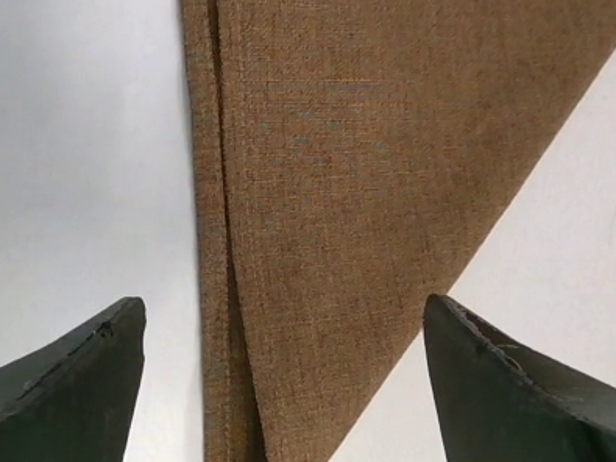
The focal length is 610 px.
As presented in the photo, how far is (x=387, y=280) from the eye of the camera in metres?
0.233

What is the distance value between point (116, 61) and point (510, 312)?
19.4cm

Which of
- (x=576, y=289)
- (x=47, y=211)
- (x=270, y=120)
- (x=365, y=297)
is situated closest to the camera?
(x=47, y=211)

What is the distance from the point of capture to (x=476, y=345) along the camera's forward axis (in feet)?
0.360

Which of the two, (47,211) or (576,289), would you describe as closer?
(47,211)

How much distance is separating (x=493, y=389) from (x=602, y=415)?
24mm

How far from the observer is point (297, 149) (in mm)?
211

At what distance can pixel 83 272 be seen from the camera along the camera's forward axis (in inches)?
7.23

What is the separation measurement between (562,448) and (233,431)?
0.511 feet

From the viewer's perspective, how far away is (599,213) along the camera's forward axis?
29.0 centimetres

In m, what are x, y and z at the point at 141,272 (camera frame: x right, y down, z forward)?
(-0.053, 0.013, 0.192)

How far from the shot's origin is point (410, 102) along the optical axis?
22.9 centimetres

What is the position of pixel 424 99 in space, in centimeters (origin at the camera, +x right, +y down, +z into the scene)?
(4.4, -5.0, 23.2)

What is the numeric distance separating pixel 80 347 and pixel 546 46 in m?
0.226

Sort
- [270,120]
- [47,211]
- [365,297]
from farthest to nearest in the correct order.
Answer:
[365,297] > [270,120] > [47,211]

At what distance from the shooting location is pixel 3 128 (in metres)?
0.168

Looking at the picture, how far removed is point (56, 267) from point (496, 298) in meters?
0.180

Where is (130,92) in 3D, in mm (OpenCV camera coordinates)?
(-54, -42, 183)

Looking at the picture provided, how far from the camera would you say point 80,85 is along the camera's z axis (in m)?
0.176

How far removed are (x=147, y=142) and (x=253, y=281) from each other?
0.191 ft

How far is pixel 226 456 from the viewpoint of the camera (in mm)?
213

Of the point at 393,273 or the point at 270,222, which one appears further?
the point at 393,273

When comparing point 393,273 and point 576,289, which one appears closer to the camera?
point 393,273
